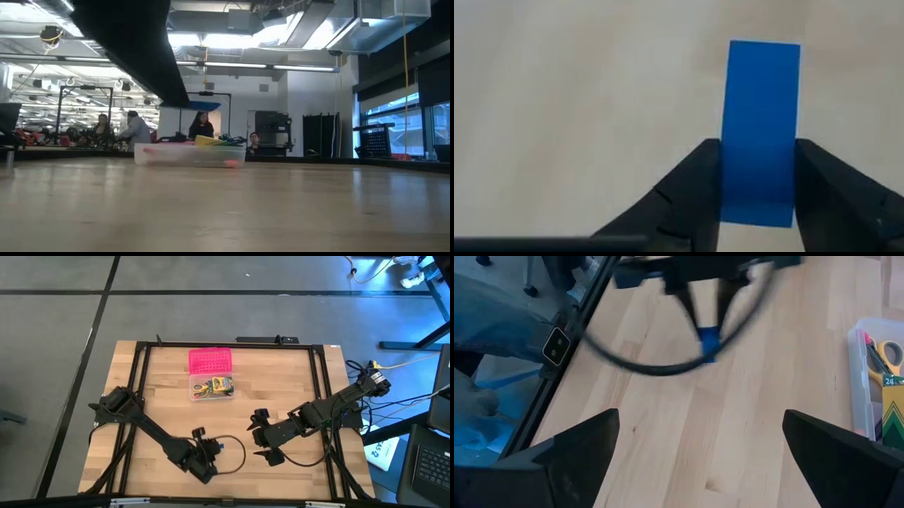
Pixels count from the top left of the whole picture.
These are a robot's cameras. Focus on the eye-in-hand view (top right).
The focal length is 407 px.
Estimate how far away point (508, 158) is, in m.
0.201
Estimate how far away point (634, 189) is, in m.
0.188
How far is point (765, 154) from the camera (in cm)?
10.3
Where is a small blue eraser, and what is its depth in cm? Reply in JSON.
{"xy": [761, 109], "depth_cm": 10.7}
